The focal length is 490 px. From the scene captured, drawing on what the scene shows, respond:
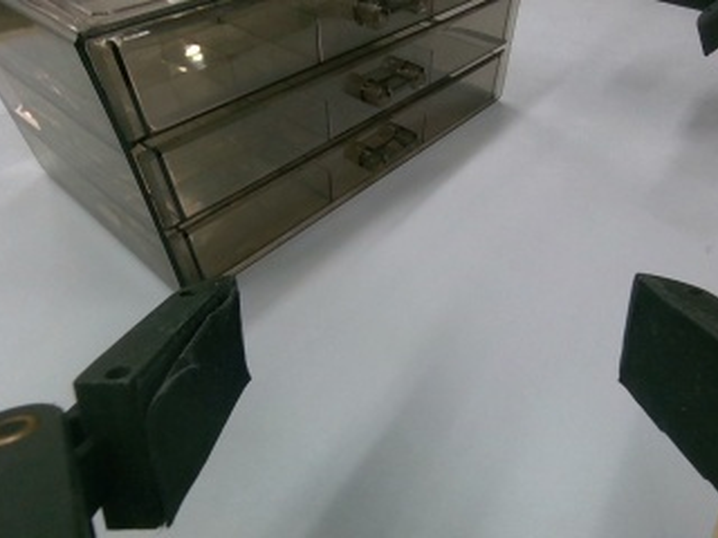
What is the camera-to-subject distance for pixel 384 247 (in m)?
0.222

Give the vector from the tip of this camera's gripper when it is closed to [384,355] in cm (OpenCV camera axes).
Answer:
(-0.6, 2.5, 7.1)

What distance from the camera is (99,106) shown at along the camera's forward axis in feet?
0.460

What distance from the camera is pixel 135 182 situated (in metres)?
0.156

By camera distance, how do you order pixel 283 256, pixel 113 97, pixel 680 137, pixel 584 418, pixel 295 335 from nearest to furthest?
pixel 113 97
pixel 584 418
pixel 295 335
pixel 283 256
pixel 680 137

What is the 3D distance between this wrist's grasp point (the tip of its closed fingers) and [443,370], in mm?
74

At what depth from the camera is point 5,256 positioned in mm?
221

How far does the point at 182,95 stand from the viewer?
15.4 cm

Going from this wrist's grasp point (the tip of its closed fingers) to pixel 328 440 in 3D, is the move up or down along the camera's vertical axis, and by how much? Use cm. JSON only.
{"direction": "down", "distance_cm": 4.9}

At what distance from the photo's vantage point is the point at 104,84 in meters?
0.134

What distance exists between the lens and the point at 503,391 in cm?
17.3

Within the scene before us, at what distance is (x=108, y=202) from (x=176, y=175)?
0.167 ft

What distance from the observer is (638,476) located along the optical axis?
0.497ft

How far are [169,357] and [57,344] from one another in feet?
0.483

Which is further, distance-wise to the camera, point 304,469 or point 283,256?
point 283,256

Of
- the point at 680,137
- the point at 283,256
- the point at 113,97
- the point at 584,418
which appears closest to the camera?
the point at 113,97

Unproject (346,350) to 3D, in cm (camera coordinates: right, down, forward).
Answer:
(-0.4, 3.1, 18.5)

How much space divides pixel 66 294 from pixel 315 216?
10.9cm

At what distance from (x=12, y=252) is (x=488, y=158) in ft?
0.775

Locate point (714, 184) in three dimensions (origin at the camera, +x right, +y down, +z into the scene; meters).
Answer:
(0.193, -0.046, 0.252)

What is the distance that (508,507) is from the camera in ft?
0.480

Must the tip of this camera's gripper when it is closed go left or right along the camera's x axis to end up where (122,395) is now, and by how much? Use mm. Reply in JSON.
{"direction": "left", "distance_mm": 46}

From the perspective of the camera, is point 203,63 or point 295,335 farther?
point 295,335

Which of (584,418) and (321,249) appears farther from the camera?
(321,249)

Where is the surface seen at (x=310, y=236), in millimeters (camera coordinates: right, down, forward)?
(-22, -15, 227)

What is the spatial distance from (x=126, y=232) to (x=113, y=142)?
63mm

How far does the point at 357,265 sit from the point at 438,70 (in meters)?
0.113
